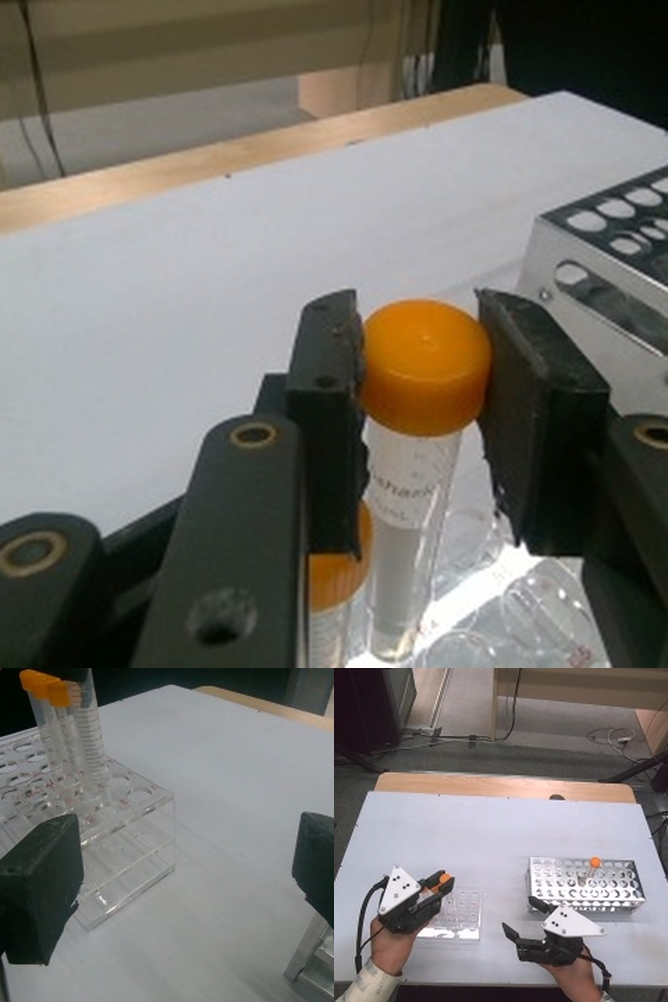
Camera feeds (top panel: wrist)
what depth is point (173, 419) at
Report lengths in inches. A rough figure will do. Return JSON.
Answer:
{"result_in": 11}
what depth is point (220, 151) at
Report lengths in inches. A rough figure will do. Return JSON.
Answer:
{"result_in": 21}
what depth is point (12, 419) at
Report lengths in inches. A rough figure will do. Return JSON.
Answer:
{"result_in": 11}
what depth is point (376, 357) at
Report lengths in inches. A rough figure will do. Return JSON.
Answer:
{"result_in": 4}
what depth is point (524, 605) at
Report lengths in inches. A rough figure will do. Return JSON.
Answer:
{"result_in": 8}
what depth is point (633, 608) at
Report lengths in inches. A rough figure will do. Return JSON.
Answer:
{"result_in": 3}
